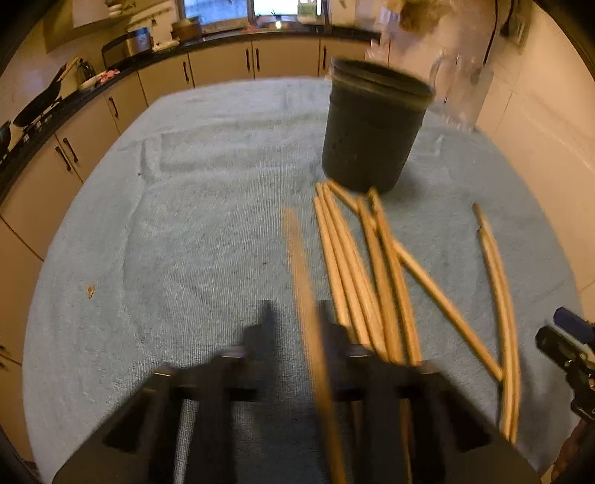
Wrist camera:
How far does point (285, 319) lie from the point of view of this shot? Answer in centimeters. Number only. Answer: 12.9
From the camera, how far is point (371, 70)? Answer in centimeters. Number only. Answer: 14.5
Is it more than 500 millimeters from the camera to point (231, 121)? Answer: No
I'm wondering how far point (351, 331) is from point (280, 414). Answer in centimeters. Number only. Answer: 6.2
